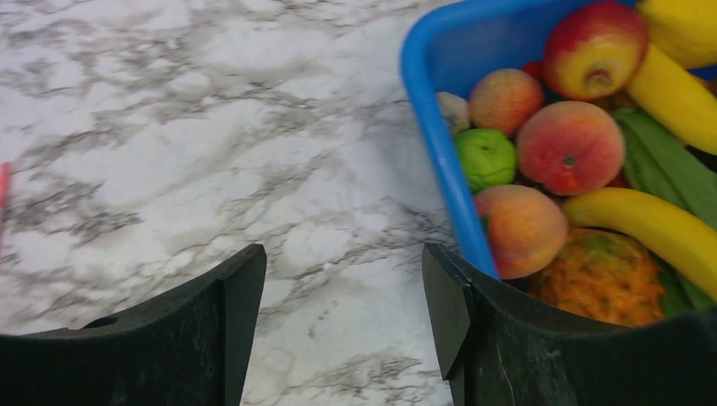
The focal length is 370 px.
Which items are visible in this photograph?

The photograph shows a marbled surface, a blue container holding assorted fruit and green leaf-like items, part of a thin red object, and two dark gripper fingers.

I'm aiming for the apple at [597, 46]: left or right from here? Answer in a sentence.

From the hand's current position, the apple at [597, 46] is to the right.

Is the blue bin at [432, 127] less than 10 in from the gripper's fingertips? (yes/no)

yes

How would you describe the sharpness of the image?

The image is somewhat soft and slightly blurry.

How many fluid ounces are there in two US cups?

16 US fluid ounces

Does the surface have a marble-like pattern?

Yes, the surface has a marble-like pattern.

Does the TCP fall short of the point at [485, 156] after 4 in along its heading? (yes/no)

yes

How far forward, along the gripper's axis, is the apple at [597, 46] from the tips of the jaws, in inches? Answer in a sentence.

The approach-axis offset between the TCP and the apple at [597, 46] is 6.8 in.

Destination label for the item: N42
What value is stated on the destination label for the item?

The destination label states N42.

